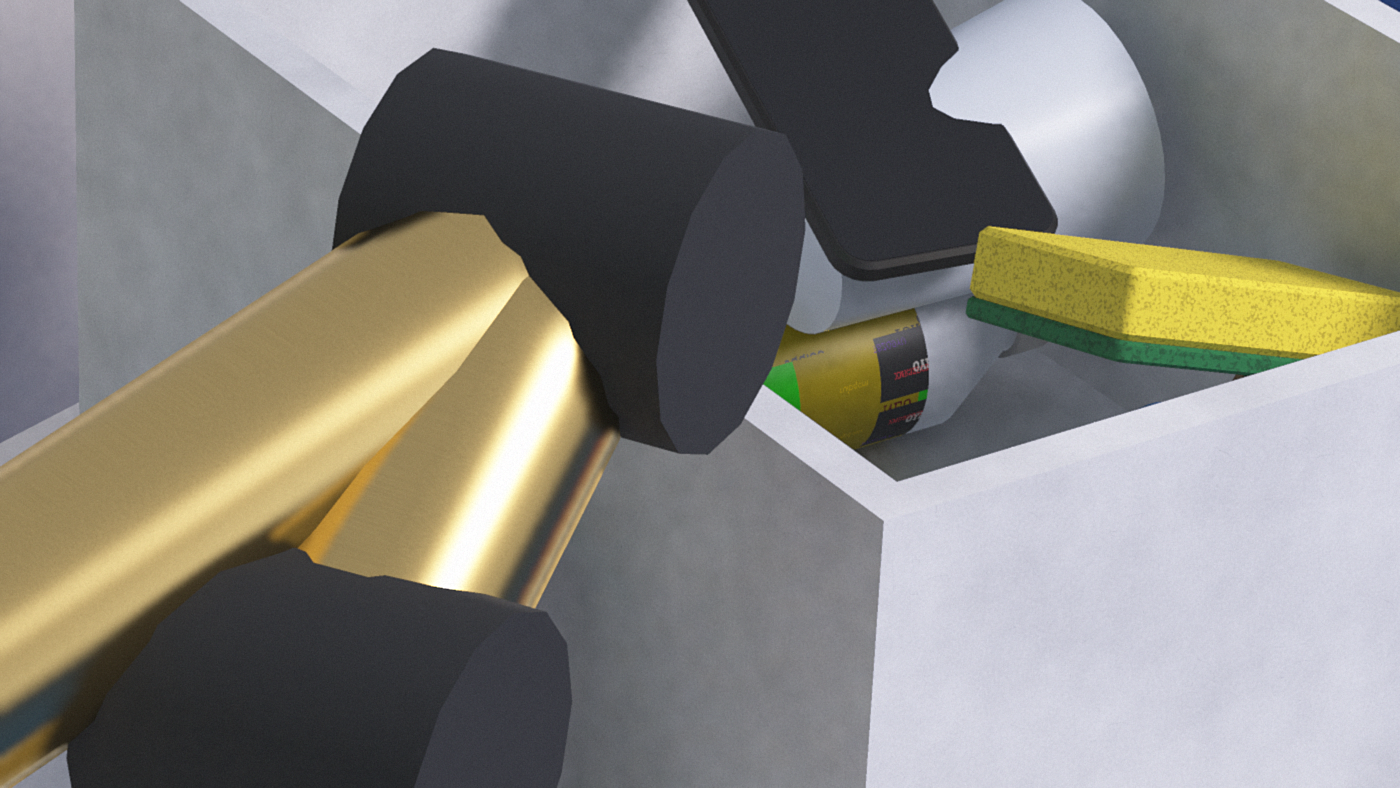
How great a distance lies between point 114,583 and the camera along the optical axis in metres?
1.110

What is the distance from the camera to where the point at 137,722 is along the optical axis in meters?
1.116

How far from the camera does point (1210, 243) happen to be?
1632mm

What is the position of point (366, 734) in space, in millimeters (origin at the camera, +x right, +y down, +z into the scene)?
(-67, 69, 1097)

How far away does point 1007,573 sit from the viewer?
1315 mm

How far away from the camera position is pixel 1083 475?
4.317 feet

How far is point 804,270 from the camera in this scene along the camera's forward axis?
158.9 cm

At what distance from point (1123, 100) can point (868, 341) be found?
0.105 meters

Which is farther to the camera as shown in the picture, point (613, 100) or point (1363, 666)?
point (1363, 666)

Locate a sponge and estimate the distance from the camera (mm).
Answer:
(1170,302), 1472 mm

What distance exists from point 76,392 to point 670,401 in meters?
0.882

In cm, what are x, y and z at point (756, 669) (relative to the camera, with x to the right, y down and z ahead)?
(1.4, 6.8, 134.8)

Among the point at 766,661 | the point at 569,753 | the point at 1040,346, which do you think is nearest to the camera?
the point at 766,661

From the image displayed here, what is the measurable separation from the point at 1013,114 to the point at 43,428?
31.2 centimetres

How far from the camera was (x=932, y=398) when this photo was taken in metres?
1.641

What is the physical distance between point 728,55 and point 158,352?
0.615 ft

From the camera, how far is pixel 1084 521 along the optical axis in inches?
52.08

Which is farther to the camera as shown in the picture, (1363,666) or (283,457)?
(1363,666)
